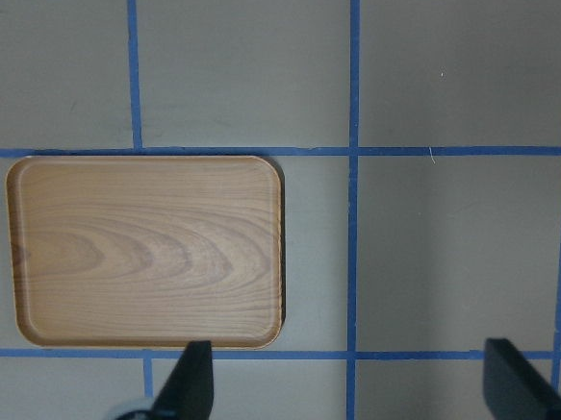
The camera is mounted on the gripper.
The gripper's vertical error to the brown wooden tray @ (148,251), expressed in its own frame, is 5 centimetres down.
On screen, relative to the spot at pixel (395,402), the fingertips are higher.
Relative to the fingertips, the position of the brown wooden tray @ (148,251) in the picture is higher.
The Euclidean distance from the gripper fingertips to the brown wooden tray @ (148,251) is 40 centimetres.
